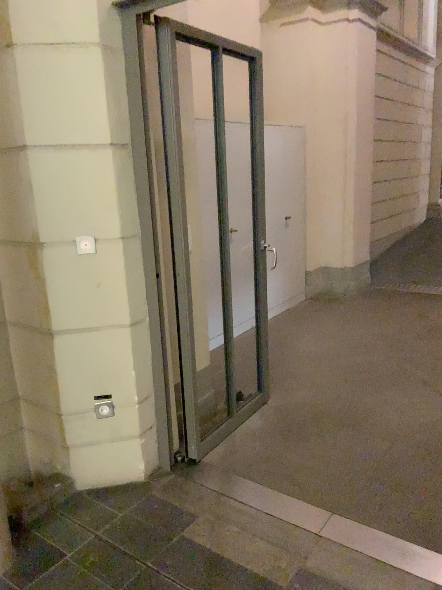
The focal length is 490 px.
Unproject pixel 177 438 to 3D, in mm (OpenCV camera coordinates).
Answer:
(-230, 745, 2535)

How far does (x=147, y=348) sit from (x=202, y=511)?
2.58 feet

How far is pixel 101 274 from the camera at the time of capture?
7.20 feet

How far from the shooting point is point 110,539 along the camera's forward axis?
2.07m

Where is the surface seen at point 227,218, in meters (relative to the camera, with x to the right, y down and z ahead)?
(0.04, -0.49, 3.24)

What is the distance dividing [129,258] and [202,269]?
0.70m

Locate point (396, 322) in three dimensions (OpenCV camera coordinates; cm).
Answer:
(163, 28, 461)

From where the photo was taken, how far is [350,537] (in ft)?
6.64

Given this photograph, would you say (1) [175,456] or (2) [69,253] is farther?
(1) [175,456]

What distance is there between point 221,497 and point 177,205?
1.38 meters

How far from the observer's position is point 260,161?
2844 mm

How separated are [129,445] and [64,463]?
318 mm

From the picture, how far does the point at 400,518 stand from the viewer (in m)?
2.12

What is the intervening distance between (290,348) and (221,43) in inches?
96.4

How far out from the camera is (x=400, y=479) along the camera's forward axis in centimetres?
237

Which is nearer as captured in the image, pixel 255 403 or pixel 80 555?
pixel 80 555

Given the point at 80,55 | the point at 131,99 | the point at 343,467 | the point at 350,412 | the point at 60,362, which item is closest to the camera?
the point at 80,55

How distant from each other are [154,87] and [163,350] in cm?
122

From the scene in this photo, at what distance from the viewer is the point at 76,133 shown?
204cm

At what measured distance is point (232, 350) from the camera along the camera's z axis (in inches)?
113

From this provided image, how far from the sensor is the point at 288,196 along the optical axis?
4.94 meters

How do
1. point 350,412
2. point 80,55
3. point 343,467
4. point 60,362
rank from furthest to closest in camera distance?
point 350,412
point 343,467
point 60,362
point 80,55

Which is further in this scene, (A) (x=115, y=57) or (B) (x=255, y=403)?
(B) (x=255, y=403)
